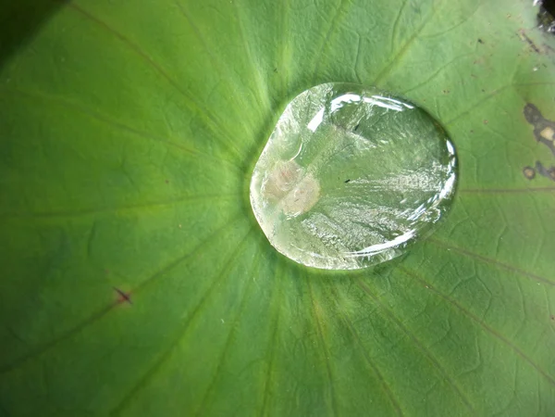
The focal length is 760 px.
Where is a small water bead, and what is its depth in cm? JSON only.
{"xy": [351, 177], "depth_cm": 11.3}
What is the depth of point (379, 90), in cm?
11.4
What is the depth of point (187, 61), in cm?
10.5
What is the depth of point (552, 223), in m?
0.12
